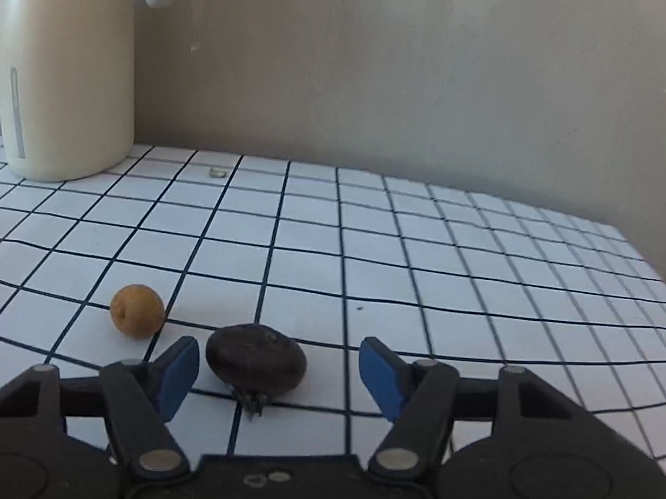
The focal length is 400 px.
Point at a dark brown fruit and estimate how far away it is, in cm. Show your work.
Location: (256, 365)
Edge pixels: (228, 326), (286, 393)
Size in pixels = √((286 - 228)² + (393 - 326)²) = 89 px
Physical size ≈ 3.8 cm
Distance = focal length × physical size / size in pixels = 400 × 3.8 / 89 = 17.1 cm
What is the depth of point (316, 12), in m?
0.343
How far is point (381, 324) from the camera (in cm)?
22.0
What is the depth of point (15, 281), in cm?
20.8
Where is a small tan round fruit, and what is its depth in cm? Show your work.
Location: (137, 310)
Edge pixels: (117, 291), (158, 332)
Size in pixels = √((158 - 117)² + (332 - 291)²) = 58 px
Physical size ≈ 2.8 cm
Distance = focal length × physical size / size in pixels = 400 × 2.8 / 58 = 19.3 cm
